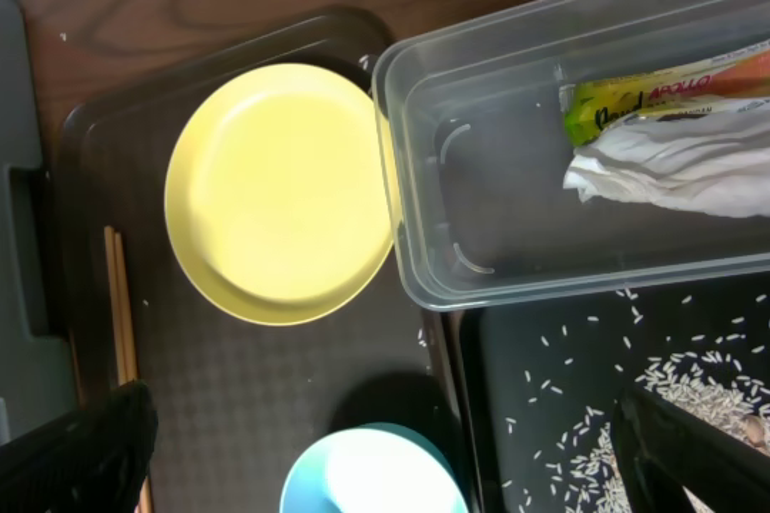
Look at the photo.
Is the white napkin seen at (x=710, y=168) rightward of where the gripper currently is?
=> Yes
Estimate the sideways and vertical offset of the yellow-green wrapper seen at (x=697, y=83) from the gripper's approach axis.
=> 17.9 centimetres right; 5.2 centimetres up
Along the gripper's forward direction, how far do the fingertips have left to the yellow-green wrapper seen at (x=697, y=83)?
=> 20.4 centimetres
